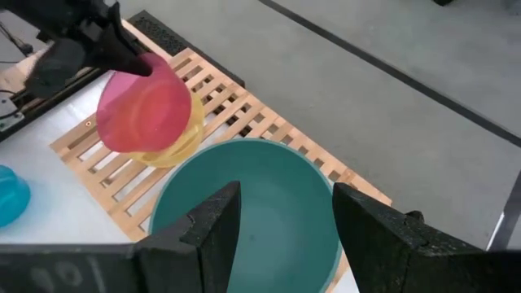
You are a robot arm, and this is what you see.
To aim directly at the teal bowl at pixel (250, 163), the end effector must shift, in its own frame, down.
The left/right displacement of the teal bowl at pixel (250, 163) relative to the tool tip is 2.4 centimeters left.
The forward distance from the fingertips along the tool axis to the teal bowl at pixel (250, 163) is 14.0 centimeters.
